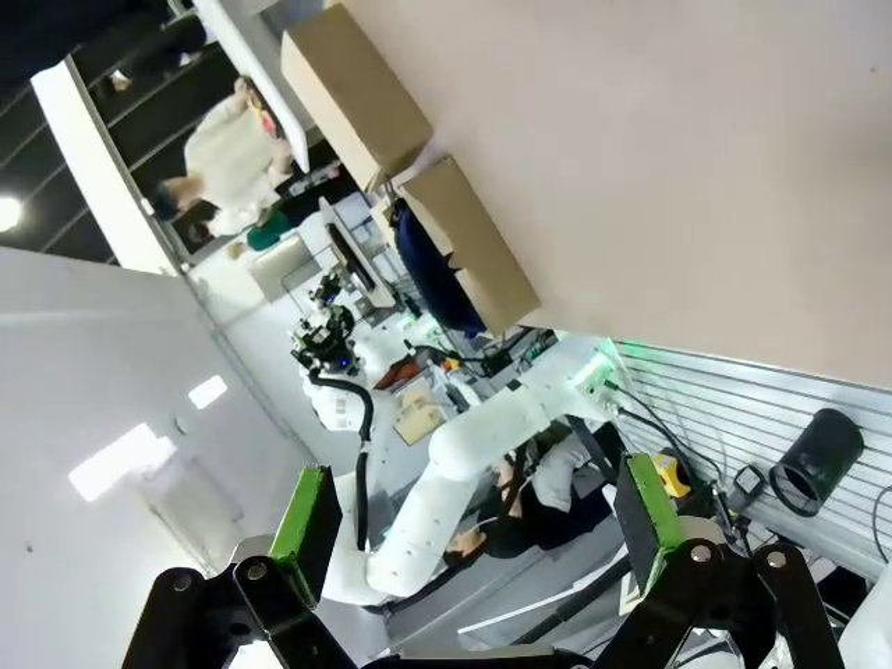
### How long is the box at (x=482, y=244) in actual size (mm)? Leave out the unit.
232

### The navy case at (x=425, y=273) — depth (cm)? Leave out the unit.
68.6

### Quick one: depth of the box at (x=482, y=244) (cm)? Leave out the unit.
66.0

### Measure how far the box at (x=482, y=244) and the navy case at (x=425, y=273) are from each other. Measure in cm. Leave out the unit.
8.8

